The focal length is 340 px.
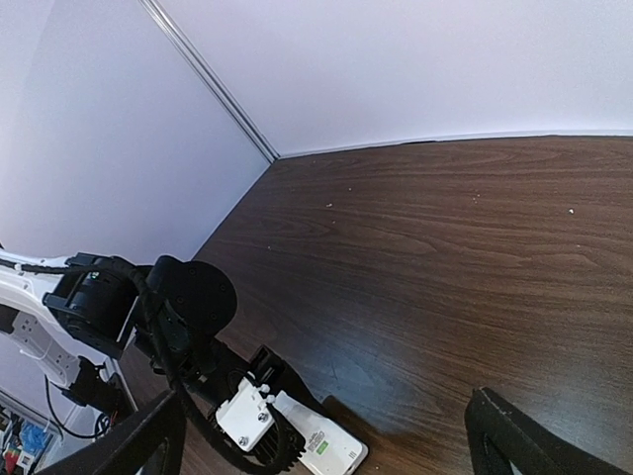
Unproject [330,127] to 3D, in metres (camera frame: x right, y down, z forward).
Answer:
(0.023, -0.256, 0.769)

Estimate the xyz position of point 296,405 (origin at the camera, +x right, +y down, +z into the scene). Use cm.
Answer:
(-2.6, 17.9, 32.3)

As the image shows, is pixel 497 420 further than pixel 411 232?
No

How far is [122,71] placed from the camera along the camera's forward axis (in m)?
0.69

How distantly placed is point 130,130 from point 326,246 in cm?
59.7

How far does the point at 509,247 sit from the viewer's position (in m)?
0.35

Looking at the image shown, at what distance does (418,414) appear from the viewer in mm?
282

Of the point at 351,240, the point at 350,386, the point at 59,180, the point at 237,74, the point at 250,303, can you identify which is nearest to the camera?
the point at 350,386

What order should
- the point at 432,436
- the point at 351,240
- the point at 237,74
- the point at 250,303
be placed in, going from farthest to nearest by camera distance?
the point at 237,74, the point at 250,303, the point at 351,240, the point at 432,436

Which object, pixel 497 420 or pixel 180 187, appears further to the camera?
pixel 180 187

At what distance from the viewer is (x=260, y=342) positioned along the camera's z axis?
472 mm

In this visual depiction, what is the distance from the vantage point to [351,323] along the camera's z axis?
0.41 m

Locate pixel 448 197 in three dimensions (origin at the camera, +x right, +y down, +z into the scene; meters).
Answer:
(0.185, -0.055, 0.462)

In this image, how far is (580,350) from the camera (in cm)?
23.0

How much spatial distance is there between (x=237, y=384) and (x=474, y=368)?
0.729ft

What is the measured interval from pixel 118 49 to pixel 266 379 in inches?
34.03

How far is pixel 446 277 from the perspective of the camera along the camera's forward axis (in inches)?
14.78

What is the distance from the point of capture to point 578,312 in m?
0.25

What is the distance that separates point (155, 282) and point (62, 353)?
465 millimetres

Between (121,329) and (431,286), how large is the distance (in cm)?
32.9

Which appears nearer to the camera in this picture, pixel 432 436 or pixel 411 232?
pixel 432 436

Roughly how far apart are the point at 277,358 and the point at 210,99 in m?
0.81

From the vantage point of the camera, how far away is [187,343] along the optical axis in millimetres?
227
